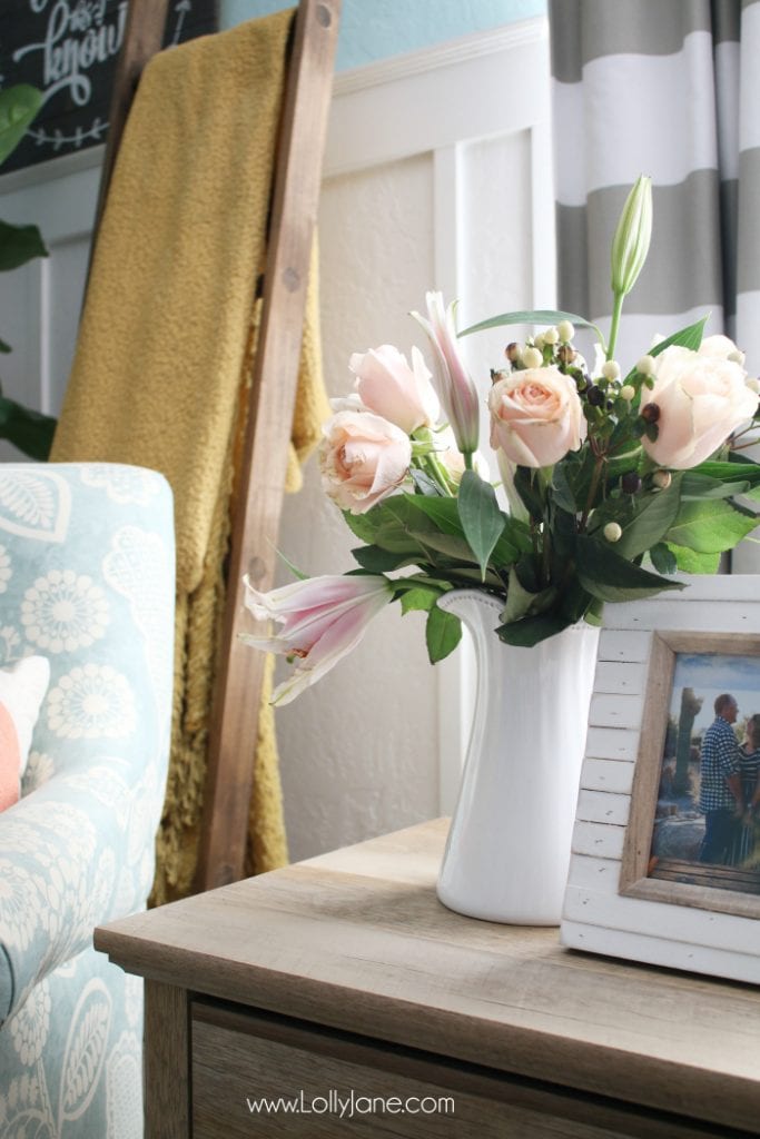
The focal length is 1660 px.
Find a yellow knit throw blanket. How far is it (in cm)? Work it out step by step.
Pixel: (188, 367)
Edges: (188, 46), (188, 887)
Apparent size = 887 − 46 = 841 px
Actual size ≈ 92.4 cm
Distance = focal length × actual size ÷ apparent size = 1660 × 92.4 ÷ 841 = 182.4 cm
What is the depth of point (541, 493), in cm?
111.3
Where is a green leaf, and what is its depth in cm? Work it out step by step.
Pixel: (527, 320)
Edges: (459, 333), (595, 325)
Apparent size = √((595 − 459)² + (333 − 325)²) = 136 px
Actual size ≈ 9.0 cm
Distance = focal length × actual size ÷ apparent size = 1660 × 9.0 ÷ 136 = 109.9 cm
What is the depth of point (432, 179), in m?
1.881
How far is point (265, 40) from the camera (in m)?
1.829
